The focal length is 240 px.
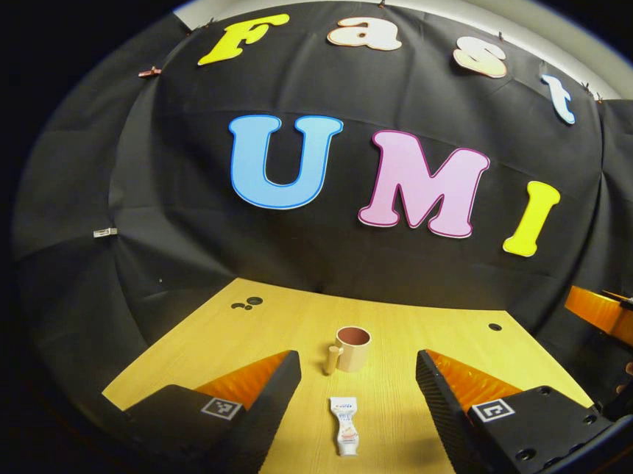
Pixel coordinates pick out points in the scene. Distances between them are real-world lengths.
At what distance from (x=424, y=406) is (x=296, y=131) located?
2.705 ft

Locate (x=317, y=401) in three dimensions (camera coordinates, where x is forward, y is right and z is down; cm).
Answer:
(34.9, -1.7, 35.4)

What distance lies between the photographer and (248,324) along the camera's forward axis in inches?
23.06

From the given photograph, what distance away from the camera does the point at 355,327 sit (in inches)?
18.57

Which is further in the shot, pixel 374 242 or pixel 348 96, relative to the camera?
pixel 374 242

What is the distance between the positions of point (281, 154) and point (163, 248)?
55.3 centimetres

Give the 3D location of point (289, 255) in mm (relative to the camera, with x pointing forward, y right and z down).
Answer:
(761, -88, 66)

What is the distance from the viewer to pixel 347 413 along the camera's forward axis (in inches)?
12.16

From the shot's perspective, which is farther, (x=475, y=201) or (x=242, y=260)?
(x=242, y=260)

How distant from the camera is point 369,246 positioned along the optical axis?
696mm

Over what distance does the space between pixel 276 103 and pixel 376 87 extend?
0.938ft

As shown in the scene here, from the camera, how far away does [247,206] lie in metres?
0.714

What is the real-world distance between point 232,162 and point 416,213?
57.8 cm

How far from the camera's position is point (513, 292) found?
644 millimetres

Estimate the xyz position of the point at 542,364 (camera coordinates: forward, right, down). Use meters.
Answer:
(0.346, 0.651, 0.436)

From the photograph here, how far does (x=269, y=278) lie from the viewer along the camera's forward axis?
32.13 inches

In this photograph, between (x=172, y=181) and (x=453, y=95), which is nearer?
(x=453, y=95)

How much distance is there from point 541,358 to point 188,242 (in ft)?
4.183

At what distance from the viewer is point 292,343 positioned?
531 millimetres

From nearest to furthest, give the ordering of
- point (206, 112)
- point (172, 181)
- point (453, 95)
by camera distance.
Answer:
1. point (453, 95)
2. point (206, 112)
3. point (172, 181)

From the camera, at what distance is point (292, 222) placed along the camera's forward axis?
27.98 inches

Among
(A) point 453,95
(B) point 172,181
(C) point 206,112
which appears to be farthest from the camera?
(B) point 172,181

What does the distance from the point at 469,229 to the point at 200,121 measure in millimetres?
955
